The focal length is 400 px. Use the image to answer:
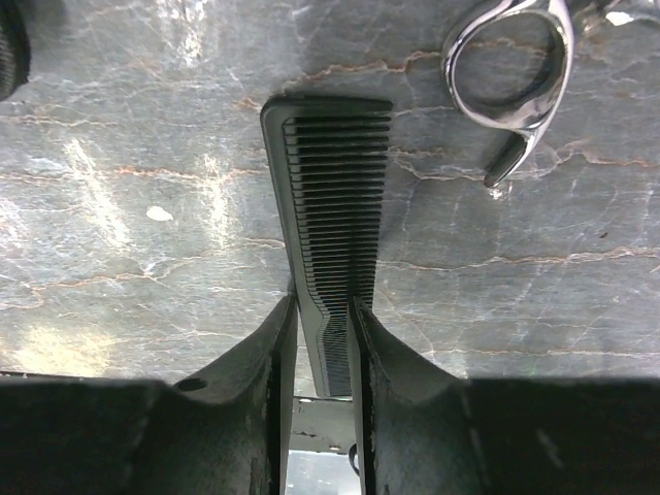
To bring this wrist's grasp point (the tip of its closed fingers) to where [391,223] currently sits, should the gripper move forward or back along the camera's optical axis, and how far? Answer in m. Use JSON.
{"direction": "back", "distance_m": 0.032}

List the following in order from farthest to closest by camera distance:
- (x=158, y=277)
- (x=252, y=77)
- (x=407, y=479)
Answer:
(x=158, y=277), (x=252, y=77), (x=407, y=479)

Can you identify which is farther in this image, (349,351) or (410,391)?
(349,351)

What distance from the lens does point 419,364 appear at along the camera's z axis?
0.280 ft

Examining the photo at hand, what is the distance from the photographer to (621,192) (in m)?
0.10

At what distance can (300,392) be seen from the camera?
0.760ft

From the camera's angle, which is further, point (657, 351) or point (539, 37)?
point (657, 351)

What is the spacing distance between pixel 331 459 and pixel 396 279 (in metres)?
0.27

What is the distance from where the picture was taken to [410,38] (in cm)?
7.6

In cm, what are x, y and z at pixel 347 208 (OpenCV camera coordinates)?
(0.5, -1.1, 11.1)

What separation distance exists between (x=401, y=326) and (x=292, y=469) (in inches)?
11.85

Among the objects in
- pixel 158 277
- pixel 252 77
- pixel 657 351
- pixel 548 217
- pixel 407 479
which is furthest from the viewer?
pixel 657 351

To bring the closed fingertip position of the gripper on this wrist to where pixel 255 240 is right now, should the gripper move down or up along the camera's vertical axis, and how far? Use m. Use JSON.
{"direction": "up", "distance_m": 0.023}

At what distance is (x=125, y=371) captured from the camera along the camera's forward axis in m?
0.22

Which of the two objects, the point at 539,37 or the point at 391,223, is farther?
the point at 391,223

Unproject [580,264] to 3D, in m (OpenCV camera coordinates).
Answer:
(0.081, 0.005, 0.129)

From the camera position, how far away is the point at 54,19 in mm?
76

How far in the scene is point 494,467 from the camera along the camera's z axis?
3.4 centimetres

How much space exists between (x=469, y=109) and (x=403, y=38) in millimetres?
20

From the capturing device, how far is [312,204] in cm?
11.0

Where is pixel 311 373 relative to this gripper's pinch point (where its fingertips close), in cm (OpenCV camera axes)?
(-0.6, 4.4, 6.1)

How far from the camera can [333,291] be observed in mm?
143

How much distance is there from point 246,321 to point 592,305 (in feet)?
0.44

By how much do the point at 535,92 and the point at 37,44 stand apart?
101 millimetres

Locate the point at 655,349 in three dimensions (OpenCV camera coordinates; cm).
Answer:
(14.1, 4.3, 17.2)

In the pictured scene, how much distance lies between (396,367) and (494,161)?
0.06 meters

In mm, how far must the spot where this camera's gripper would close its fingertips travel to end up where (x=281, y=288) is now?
17
